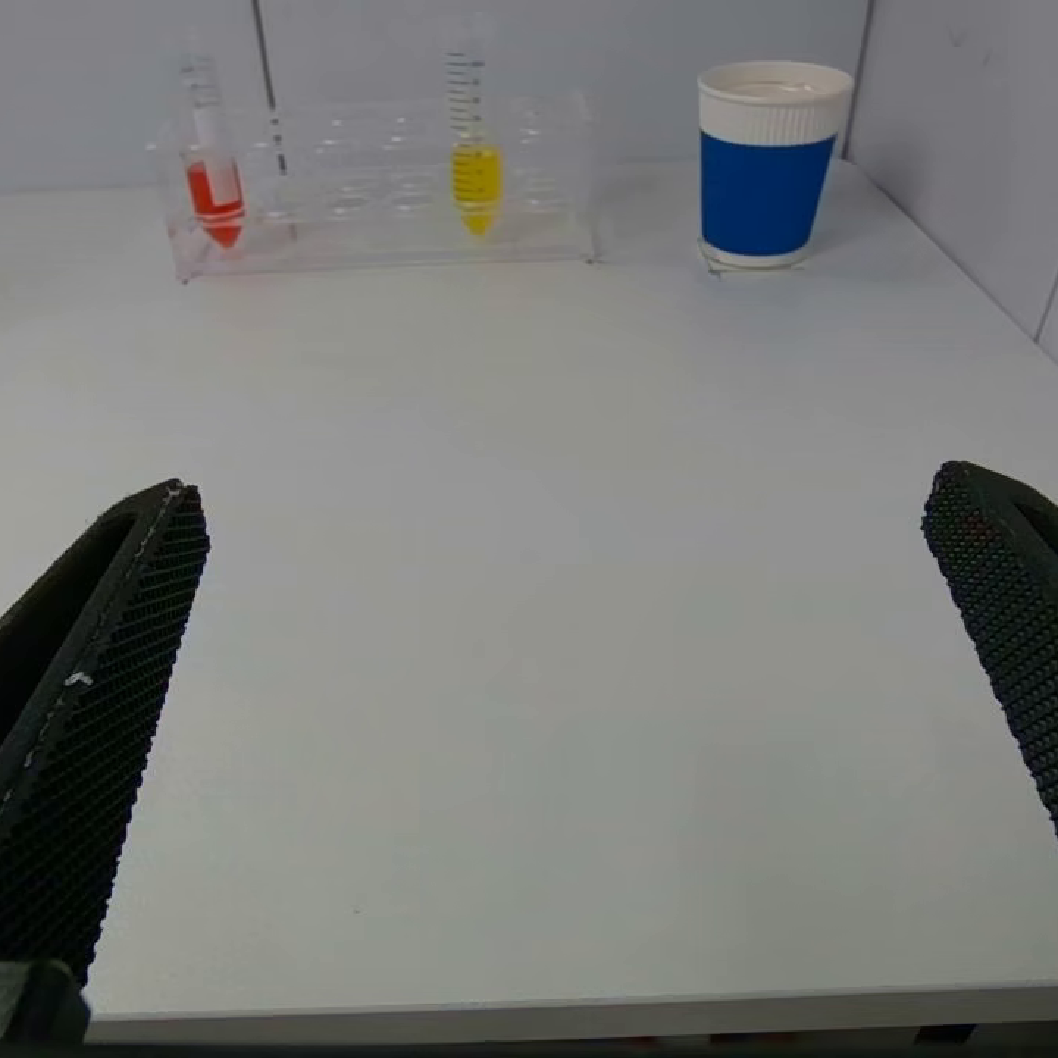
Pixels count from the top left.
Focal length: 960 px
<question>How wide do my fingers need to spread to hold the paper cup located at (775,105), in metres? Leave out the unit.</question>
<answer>0.063</answer>
